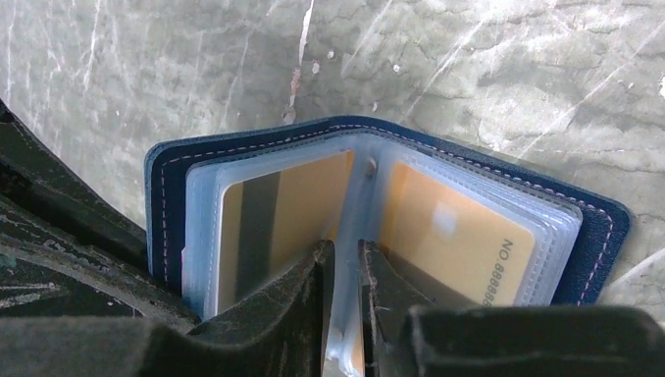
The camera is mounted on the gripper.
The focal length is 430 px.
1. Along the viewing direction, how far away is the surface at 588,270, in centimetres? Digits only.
10.8
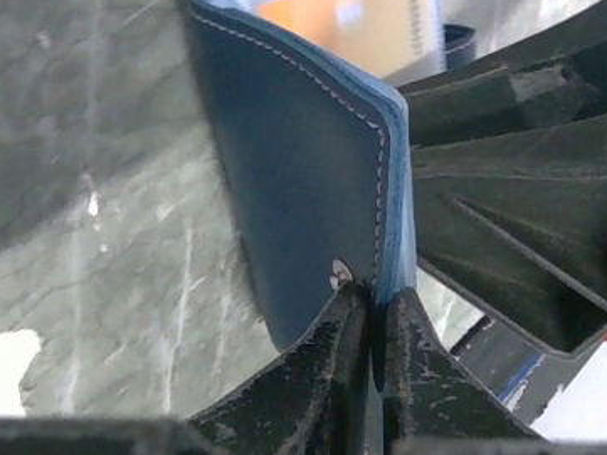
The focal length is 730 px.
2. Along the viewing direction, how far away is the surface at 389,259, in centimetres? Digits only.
12.9
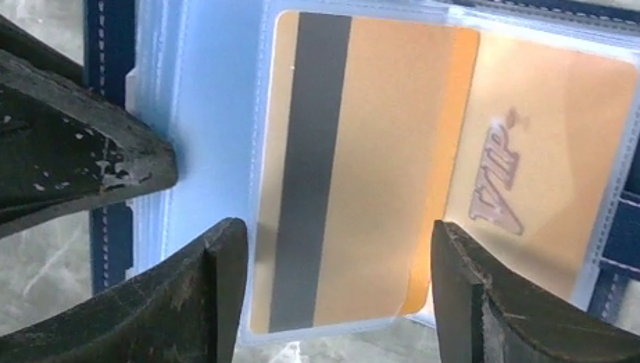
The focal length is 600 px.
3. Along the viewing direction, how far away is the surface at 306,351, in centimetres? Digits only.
21.9
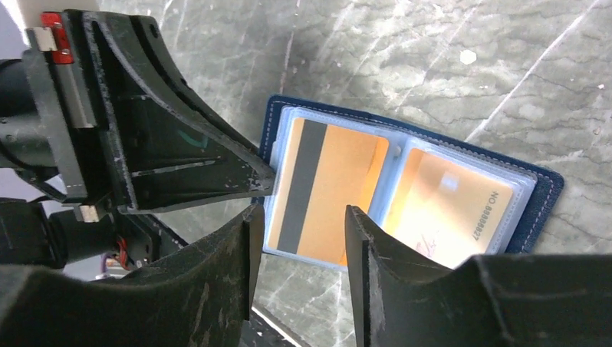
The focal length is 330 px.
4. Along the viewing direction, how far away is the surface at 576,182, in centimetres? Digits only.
14.2
